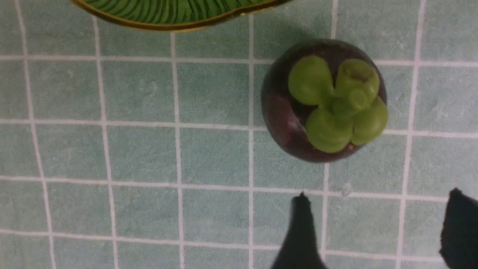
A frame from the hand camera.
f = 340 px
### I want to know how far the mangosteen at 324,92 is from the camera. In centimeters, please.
14.7 centimeters

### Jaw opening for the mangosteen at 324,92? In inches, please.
2.4 inches

